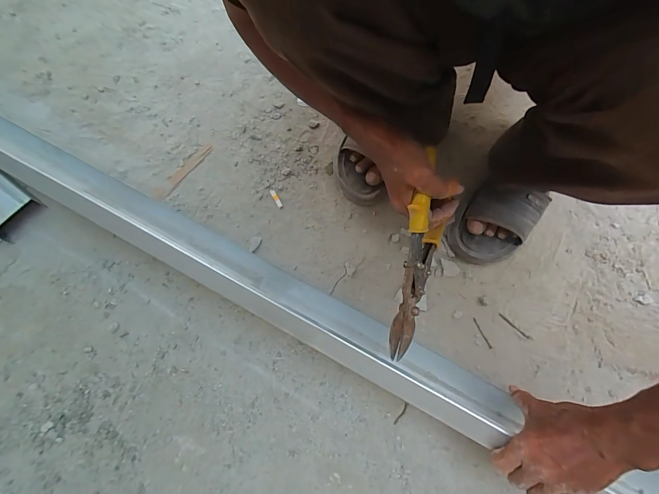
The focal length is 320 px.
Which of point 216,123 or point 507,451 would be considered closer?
point 507,451

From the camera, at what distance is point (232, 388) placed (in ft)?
1.560

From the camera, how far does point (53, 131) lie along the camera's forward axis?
23.47 inches

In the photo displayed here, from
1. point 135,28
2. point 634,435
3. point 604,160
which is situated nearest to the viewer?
point 604,160

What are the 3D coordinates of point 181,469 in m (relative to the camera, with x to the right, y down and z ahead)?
(-0.198, 0.298, 0.447)

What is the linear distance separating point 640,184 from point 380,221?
35.6cm

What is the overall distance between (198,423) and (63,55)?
76.2 centimetres

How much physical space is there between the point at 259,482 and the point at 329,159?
49.3 centimetres

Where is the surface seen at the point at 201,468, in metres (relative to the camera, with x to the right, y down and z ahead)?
(-0.173, 0.298, 0.447)

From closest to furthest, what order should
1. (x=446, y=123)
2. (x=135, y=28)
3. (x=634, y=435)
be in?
(x=634, y=435) → (x=446, y=123) → (x=135, y=28)

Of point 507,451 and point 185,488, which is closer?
point 507,451

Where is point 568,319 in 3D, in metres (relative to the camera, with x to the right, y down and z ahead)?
(0.368, 0.111, 0.494)

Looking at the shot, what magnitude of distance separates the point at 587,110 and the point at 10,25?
1.058 metres

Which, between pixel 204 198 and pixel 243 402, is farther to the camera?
pixel 204 198

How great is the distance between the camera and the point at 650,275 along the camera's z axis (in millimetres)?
505

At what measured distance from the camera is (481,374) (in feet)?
1.564

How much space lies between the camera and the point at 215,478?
0.443 metres

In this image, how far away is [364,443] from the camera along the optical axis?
0.452m

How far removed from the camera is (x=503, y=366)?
0.476 metres

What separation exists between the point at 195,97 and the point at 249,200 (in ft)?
0.824

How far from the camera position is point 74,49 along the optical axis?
0.665 m

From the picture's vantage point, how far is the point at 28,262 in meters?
0.543

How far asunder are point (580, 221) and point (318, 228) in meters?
0.439
